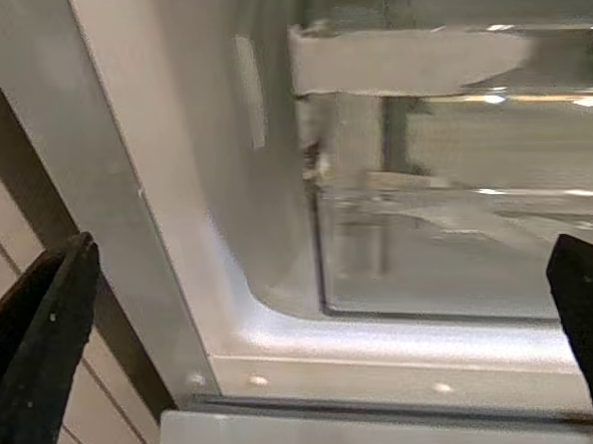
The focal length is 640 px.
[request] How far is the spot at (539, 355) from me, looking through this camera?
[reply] I'd say 27.3 cm.
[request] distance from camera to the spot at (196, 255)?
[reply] Roughly 24.2 cm from the viewpoint.
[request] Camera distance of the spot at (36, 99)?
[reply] It's 18.0 cm away.
